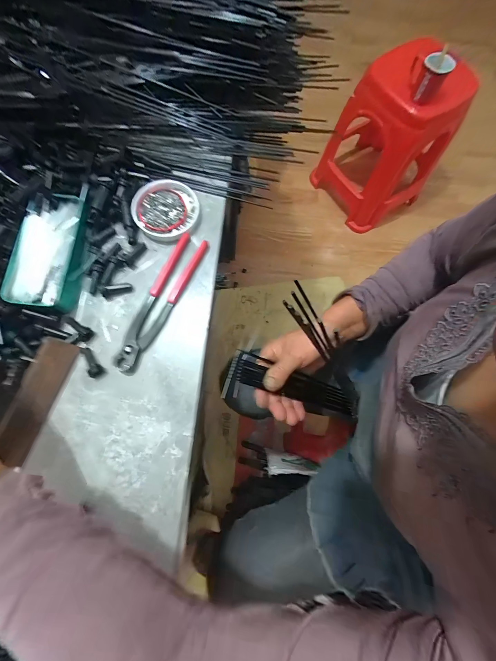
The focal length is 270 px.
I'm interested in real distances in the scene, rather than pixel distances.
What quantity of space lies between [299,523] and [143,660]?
327mm

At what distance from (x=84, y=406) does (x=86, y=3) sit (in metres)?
0.52

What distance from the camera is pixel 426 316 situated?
10.81 inches

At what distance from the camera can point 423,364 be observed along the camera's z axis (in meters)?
0.24

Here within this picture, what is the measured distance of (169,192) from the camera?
39.4cm

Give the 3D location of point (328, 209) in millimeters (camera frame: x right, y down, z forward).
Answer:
(422, -630, 1433)

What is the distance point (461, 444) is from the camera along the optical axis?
0.20 metres

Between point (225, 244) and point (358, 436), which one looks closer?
point (358, 436)

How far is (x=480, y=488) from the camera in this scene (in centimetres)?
17.1

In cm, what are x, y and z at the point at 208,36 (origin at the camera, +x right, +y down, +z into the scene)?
(-5.2, -38.6, 36.1)

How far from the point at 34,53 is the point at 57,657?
615 millimetres

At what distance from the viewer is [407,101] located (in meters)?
1.04

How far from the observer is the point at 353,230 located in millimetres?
1392

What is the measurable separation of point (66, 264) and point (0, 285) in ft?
0.26

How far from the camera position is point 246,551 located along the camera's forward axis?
0.42 m

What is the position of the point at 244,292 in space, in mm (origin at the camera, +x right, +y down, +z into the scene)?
(-18, -169, 1214)

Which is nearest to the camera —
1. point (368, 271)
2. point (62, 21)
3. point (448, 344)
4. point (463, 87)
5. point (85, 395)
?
point (448, 344)

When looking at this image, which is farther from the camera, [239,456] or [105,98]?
[239,456]

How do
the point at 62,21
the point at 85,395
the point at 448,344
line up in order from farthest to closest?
1. the point at 62,21
2. the point at 85,395
3. the point at 448,344

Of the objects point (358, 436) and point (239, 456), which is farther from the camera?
point (239, 456)

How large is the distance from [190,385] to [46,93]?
44.9 cm

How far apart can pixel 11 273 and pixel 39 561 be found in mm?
313

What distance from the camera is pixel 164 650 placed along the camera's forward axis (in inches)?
6.57
